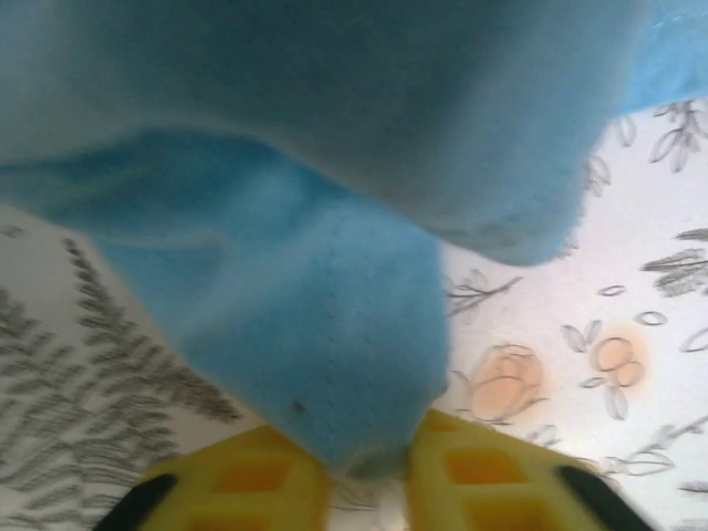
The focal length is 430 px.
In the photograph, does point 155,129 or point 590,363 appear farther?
point 590,363

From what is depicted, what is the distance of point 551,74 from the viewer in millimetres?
77

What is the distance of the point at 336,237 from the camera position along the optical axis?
82mm

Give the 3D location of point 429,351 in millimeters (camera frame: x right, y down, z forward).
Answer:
(15, 18, 89)

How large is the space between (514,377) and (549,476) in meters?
0.036

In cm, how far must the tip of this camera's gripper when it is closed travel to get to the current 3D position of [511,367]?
3.5

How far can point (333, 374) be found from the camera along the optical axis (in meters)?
0.083

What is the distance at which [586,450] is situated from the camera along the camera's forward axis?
101mm

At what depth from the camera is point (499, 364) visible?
9.5 cm

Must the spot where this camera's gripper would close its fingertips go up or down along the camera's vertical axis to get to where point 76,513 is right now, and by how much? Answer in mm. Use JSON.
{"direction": "down", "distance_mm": 19}

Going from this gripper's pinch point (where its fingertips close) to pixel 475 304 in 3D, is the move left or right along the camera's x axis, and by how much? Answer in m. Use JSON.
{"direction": "right", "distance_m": 0.023}

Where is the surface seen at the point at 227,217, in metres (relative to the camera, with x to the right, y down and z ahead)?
(-0.024, -0.009, 0.079)

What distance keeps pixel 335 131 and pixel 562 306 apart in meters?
0.062

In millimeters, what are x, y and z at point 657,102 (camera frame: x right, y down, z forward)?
(62, -34, 89)

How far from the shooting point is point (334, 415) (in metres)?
0.082

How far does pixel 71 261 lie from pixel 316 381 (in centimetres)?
5.4

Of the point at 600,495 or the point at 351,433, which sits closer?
the point at 600,495

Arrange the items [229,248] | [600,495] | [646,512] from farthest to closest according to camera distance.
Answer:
[646,512] > [229,248] > [600,495]

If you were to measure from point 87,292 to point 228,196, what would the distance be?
3.5 cm

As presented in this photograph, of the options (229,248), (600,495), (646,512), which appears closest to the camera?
(600,495)

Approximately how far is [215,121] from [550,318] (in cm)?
7.9

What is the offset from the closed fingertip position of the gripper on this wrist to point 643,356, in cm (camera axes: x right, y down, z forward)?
(6.4, -1.3, 0.5)

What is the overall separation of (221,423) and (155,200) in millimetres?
48

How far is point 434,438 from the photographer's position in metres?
0.075

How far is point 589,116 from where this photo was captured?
8.3 cm

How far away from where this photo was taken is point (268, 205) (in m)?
0.080
